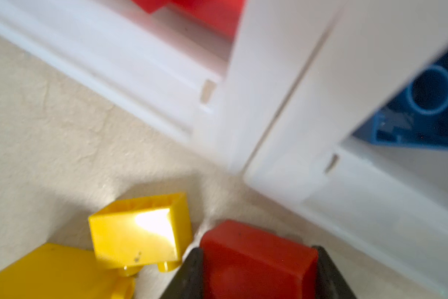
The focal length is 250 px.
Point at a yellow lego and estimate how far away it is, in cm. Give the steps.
Pixel: (142, 233)
Opposite edges: (93, 241), (191, 230)
Span in the image = √((191 − 93)² + (241 − 230)²) = 99 px
True span ≈ 3.5 cm
Depth = focal length × true span / span in the image = 250 × 3.5 / 99 = 8.8 cm
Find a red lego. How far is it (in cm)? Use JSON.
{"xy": [258, 268], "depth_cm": 8.0}
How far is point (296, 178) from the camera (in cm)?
5.7
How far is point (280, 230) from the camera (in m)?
0.102
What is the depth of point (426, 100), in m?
0.076
